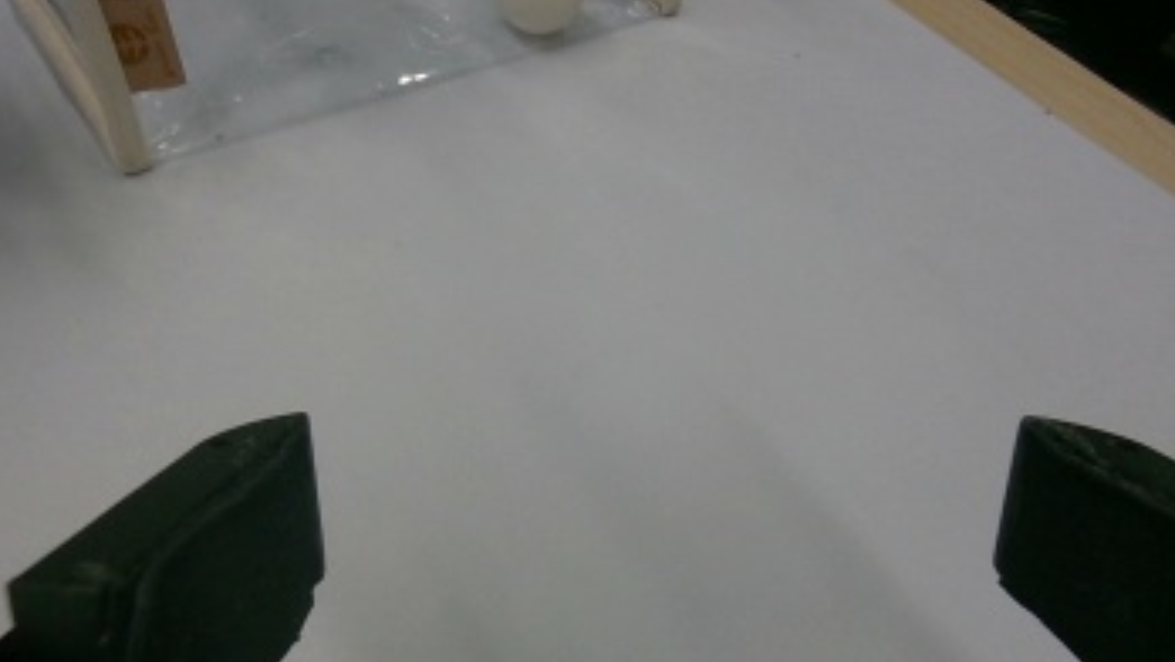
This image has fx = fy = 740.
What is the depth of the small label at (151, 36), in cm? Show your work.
Physical span ≈ 1.7 cm
Endpoints: (116, 47), (171, 31)
Span in pixels = √((171 - 116)² + (47 - 31)²) = 57 px
Depth = focal length · physical span / span in pixels = 740 · 1.7 / 57 = 22.1 cm
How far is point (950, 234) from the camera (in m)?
0.284
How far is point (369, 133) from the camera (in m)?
0.279
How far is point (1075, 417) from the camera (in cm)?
24.1
